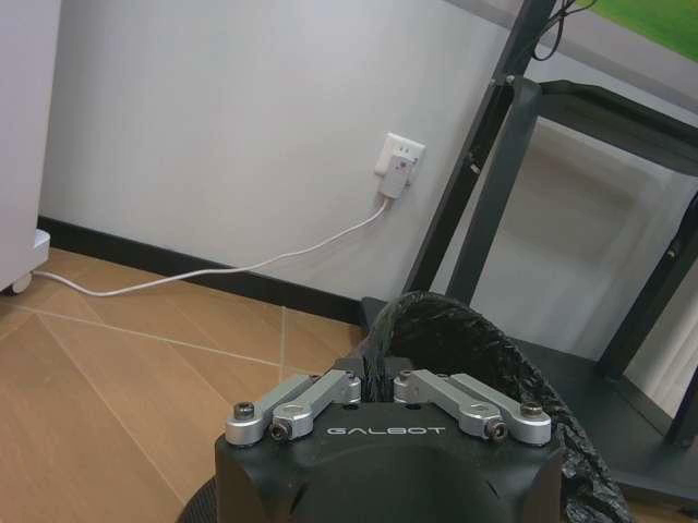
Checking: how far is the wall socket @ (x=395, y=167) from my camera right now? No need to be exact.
0.86 m

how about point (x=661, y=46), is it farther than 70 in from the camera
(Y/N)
N

